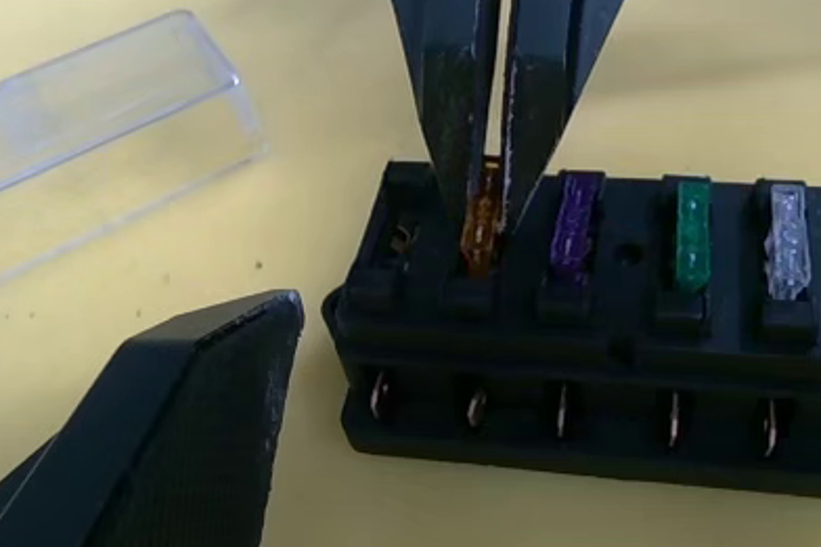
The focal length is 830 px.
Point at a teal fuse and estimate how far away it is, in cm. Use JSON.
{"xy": [694, 191], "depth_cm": 13.5}
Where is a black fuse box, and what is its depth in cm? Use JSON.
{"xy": [610, 374], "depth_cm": 13.3}
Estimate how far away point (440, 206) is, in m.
0.142
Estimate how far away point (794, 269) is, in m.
0.128
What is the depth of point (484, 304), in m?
0.131
